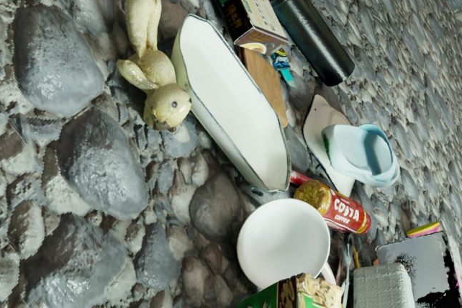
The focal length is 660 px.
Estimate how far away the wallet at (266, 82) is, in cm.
101.2
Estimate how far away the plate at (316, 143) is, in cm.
117.4
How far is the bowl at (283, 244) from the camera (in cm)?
83.4
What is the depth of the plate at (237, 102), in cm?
87.1
